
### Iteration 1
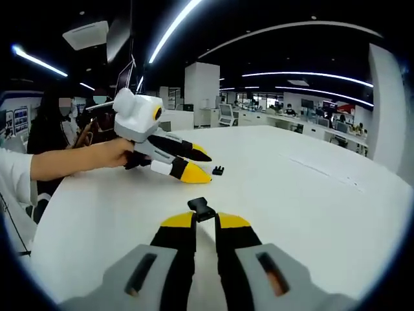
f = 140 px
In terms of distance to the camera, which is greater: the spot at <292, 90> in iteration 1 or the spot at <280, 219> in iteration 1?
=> The spot at <292, 90> in iteration 1 is the farther one.
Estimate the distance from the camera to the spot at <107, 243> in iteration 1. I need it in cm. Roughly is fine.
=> It's roughly 9 centimeters from the lens.

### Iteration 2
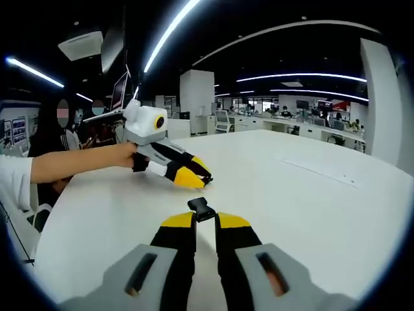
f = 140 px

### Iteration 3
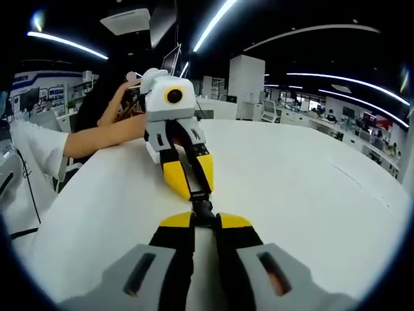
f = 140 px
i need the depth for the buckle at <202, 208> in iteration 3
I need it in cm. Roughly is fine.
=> Estimated at 14 centimeters.
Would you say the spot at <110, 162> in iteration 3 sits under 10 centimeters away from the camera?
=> nope
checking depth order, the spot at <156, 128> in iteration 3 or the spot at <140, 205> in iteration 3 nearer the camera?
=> It's the spot at <140, 205> in iteration 3.
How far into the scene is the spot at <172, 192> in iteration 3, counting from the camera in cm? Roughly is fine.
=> Maybe 17 centimeters.
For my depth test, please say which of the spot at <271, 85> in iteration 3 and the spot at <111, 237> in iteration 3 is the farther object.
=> The spot at <271, 85> in iteration 3 is the farther one.
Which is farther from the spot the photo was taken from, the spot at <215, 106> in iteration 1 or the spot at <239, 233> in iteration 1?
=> the spot at <215, 106> in iteration 1
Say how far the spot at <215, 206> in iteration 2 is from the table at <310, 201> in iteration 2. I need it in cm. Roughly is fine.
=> 18 centimeters or so.
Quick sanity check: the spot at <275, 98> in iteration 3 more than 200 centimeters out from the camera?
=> yep
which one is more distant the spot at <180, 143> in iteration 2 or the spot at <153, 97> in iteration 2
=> The spot at <153, 97> in iteration 2 is more distant.
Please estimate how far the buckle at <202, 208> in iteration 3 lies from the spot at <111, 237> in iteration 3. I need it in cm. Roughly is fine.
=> I'd say 10 centimeters.
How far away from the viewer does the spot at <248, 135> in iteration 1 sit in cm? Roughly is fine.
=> Looks like 63 centimeters.
